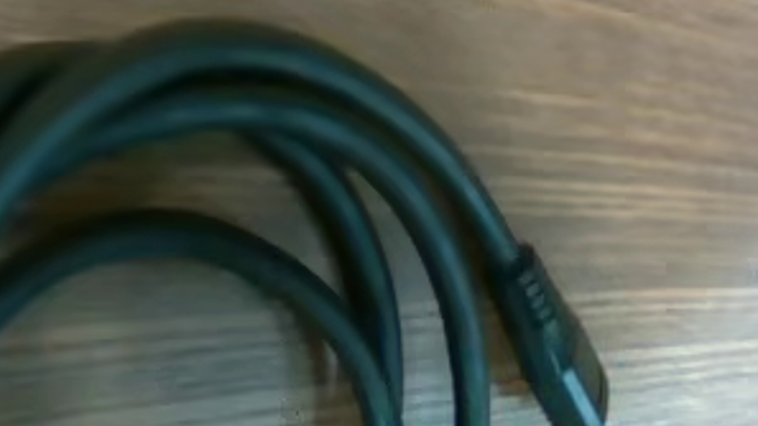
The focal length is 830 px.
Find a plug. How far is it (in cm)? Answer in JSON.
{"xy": [562, 368], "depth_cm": 13.5}
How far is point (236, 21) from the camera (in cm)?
10.0
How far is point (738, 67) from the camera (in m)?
0.158
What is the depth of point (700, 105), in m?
0.155
